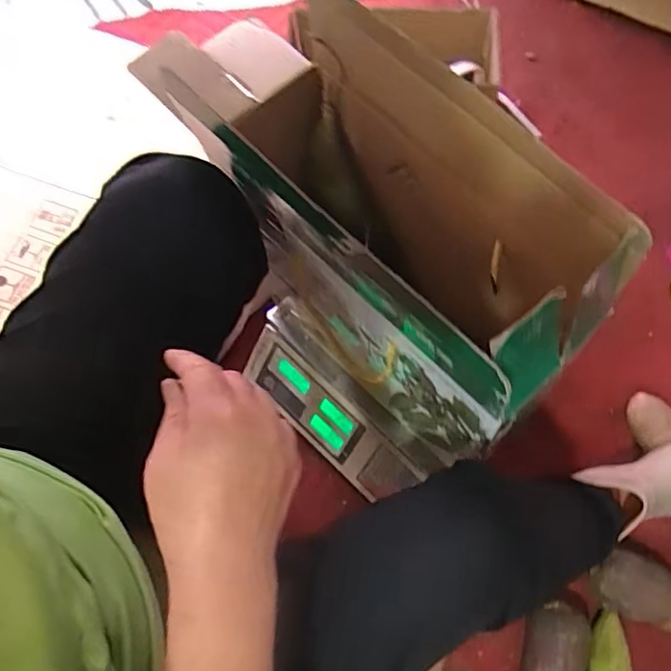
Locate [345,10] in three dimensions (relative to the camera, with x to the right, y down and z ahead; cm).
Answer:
(1.4, -24.3, 47.4)

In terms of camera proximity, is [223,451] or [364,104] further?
[364,104]

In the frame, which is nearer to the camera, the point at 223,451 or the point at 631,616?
the point at 223,451

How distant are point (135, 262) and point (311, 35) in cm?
24.6

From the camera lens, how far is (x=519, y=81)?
3.575 ft

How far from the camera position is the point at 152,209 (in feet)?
1.561

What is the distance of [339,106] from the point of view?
0.563 meters

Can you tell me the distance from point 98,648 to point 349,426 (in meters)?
0.449

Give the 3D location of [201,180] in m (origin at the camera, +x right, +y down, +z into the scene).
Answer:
(-0.098, -0.113, 0.471)

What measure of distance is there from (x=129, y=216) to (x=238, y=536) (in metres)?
0.302

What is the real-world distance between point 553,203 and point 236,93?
0.307m

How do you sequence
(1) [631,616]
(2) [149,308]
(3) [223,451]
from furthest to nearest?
(1) [631,616] > (2) [149,308] > (3) [223,451]

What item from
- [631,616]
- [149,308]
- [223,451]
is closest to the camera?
[223,451]

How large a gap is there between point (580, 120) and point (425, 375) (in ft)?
2.850

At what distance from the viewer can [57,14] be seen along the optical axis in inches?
49.29

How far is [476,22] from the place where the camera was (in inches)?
31.59

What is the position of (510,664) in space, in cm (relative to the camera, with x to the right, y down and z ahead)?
(21.9, 41.4, 60.7)

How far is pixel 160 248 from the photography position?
0.481m

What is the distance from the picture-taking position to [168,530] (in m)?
0.264

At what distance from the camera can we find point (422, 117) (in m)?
0.480

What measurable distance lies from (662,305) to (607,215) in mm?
565

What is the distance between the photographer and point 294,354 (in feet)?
2.508
